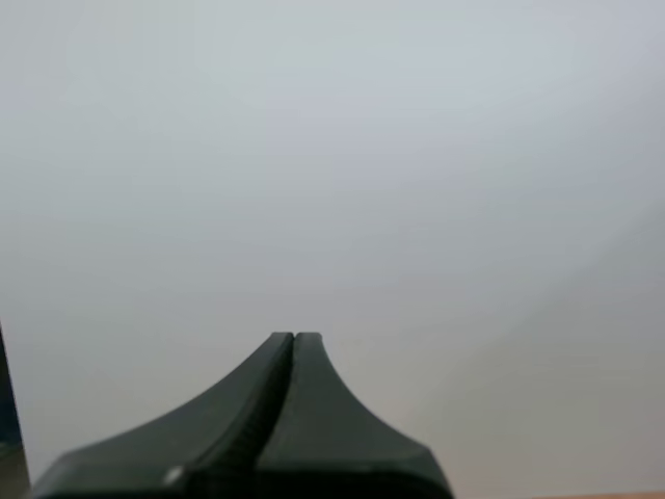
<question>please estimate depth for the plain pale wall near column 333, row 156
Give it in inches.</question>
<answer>20 inches</answer>
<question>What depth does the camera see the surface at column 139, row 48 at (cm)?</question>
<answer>49 centimeters</answer>
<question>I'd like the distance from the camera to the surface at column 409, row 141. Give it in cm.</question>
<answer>50 centimeters</answer>
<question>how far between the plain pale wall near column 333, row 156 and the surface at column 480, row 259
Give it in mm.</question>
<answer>228 millimeters</answer>
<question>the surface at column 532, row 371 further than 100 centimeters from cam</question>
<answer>no</answer>
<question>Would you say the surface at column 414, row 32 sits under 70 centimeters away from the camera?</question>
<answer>yes</answer>
